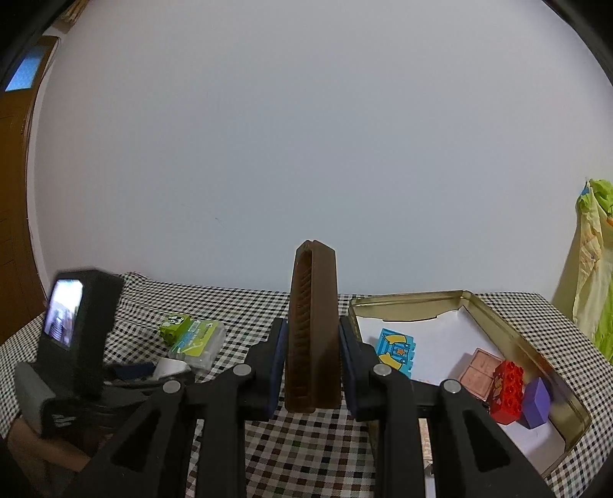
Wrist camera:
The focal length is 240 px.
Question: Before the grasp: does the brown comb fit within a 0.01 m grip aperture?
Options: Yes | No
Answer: No

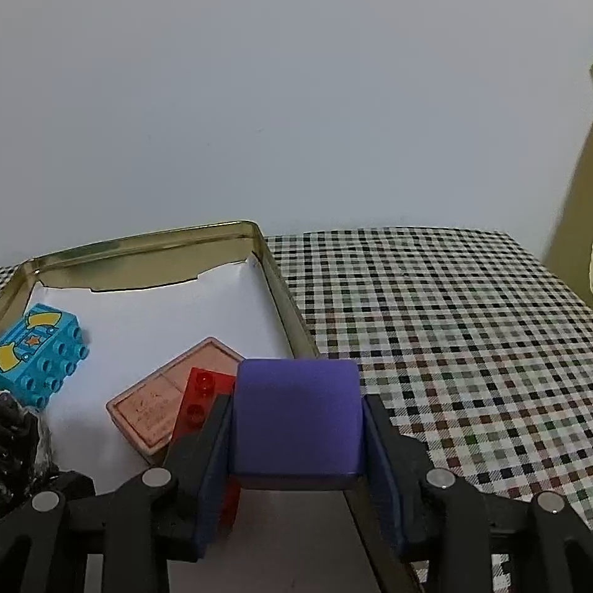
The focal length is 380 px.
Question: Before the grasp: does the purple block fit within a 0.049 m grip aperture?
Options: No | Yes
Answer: Yes

